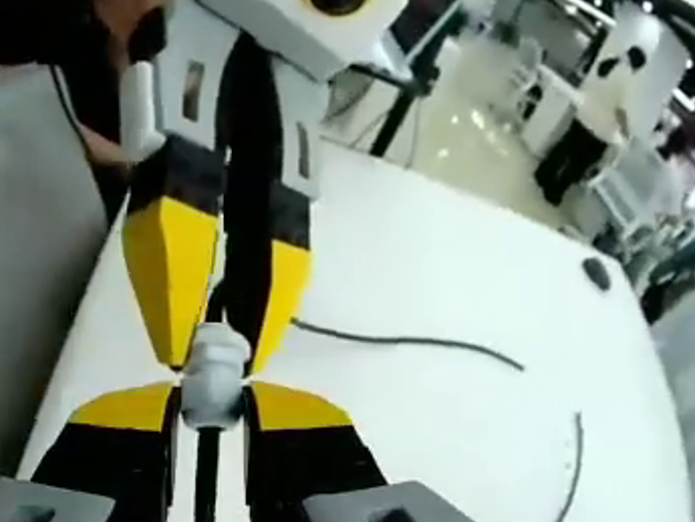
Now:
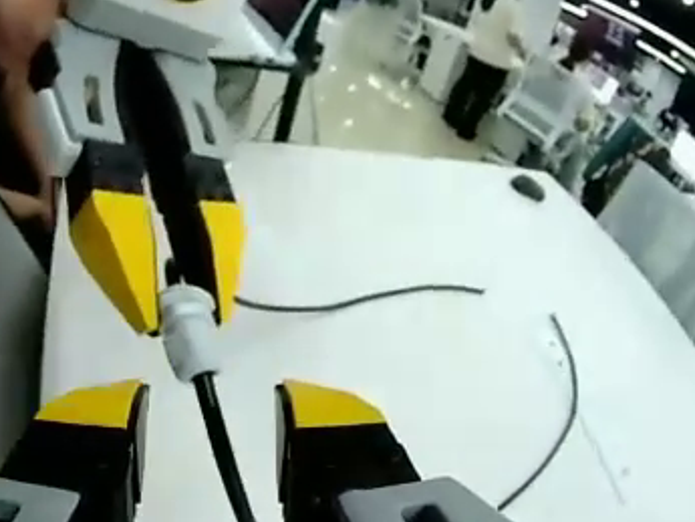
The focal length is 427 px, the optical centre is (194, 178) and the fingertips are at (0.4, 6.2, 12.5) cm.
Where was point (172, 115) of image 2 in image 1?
[272, 132]
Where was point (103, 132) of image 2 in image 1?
[194, 130]
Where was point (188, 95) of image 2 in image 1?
[294, 115]
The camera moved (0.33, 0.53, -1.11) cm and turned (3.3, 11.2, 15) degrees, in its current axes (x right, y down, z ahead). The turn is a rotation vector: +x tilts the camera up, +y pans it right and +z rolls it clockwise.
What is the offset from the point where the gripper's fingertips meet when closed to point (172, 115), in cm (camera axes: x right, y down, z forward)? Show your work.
Same point in image 1: (272, 132)
Lens distortion: too large to triangulate
Depth by eye ≈ 17.7 cm
Right of the camera = (x - centre x) · depth / focal length = (172 - 194) · 17.7 / 427 = -0.9 cm
Down from the camera = (y - centre y) · depth / focal length = (115 - 178) · 17.7 / 427 = -2.6 cm
From the fingertips = (right, down, depth) - fingertips = (-0.9, -2.6, 17.7) - (0.4, 6.2, 12.5) = (-1.3, -8.8, 5.2) cm
Would closing now pinch that exact spot? no
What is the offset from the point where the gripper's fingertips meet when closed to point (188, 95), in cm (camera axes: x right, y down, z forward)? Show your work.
Same point in image 1: (294, 115)
Lens distortion: too large to triangulate
Depth by eye ≈ 18.5 cm
Right of the camera = (x - centre x) · depth / focal length = (188 - 194) · 18.5 / 427 = -0.3 cm
Down from the camera = (y - centre y) · depth / focal length = (95 - 178) · 18.5 / 427 = -3.6 cm
From the fingertips = (right, down, depth) - fingertips = (-0.3, -3.6, 18.5) - (0.4, 6.2, 12.5) = (-0.7, -9.8, 6.0) cm
Would closing now pinch that exact spot? no
